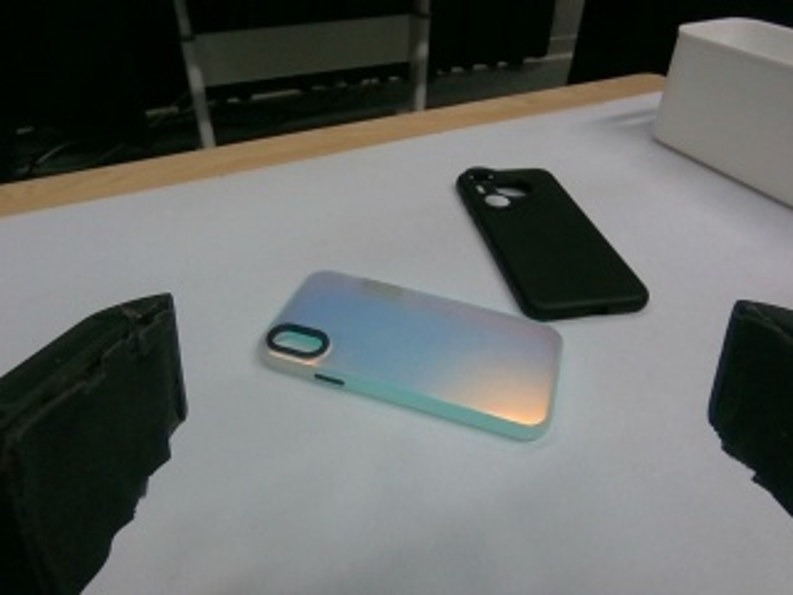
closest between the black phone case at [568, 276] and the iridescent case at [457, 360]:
iridescent case
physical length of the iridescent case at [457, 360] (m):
0.143
